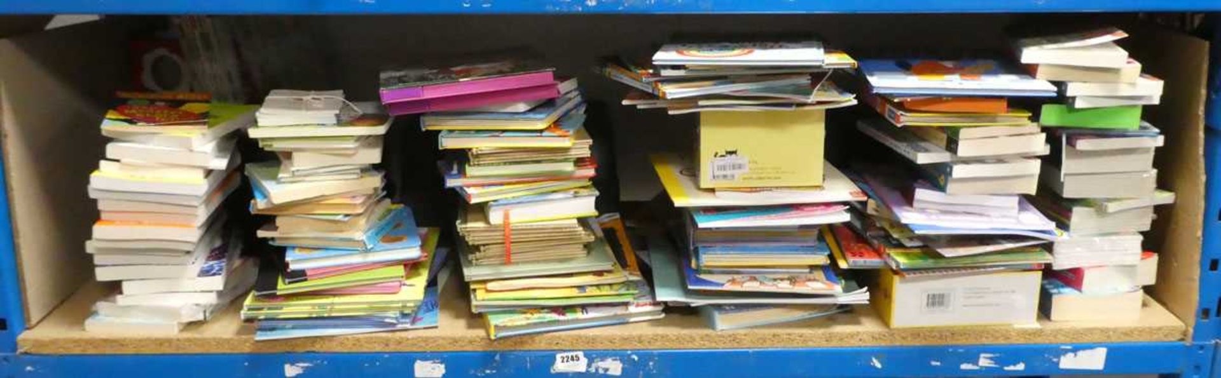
From the children's book near x=750, y=196, how far is the book cover near x=951, y=77?
Answer:
About 32cm
What's the spatial distance between pixel x=742, y=218 and the light blue book near x=763, y=315?
Answer:
About 16cm
Estimate the distance that separates the purple book near x=460, y=79 and the cardboard box near x=956, y=299.
Answer:
About 76cm
Camera-to-children's book near x=750, y=196 range?
Answer:
About 203cm
Measure the straight-line distance from pixel x=788, y=89 to pixel x=554, y=241.
Answer:
About 39cm
If I'm looking through this camera, how far away is the cardboard box near x=956, y=299?
Answer:
About 208cm
is the purple book near x=460, y=79 closer than 100cm to the camera
True or false?
Answer:
False
Range to the book cover near x=951, y=77?
Answer:
About 201cm
